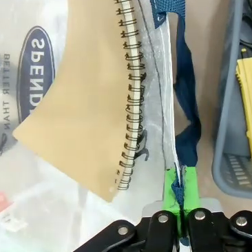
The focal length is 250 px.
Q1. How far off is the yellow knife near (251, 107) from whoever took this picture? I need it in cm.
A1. About 30.5 cm.

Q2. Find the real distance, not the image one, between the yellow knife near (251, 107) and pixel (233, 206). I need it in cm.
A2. I'd say 15.2 cm.

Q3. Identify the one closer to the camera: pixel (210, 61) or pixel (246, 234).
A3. Pretty sure it's pixel (246, 234).

